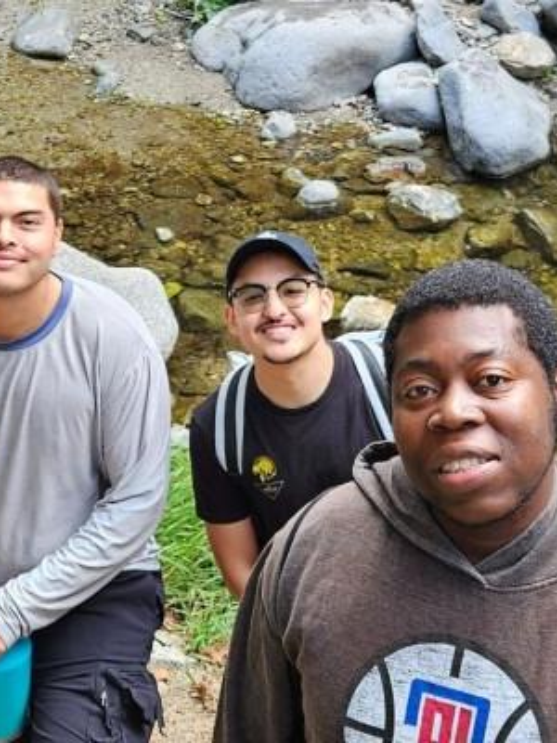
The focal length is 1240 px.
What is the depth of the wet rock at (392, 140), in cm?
907.0
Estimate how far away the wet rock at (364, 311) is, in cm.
696.7
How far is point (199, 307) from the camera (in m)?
7.203
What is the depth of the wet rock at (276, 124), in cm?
932.0
